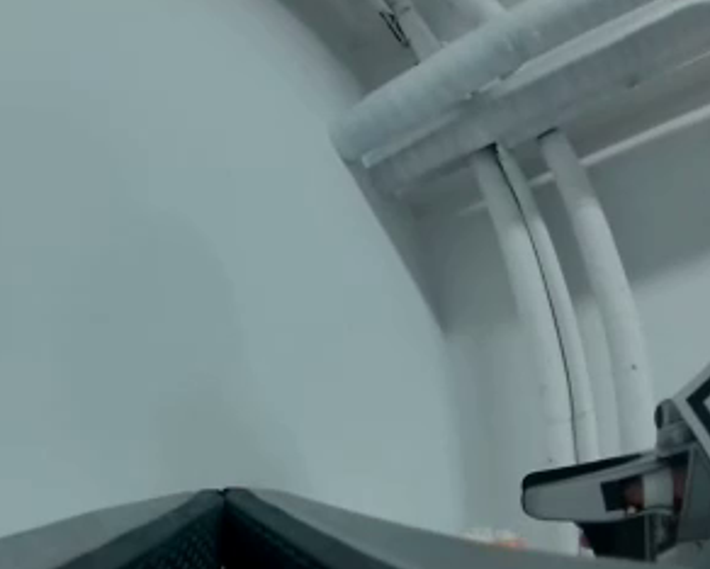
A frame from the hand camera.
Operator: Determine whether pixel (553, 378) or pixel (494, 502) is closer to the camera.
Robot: pixel (553, 378)
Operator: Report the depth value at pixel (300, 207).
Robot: 771 millimeters
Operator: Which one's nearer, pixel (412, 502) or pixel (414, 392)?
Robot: pixel (412, 502)
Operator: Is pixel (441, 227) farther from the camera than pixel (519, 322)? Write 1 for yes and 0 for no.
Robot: 1
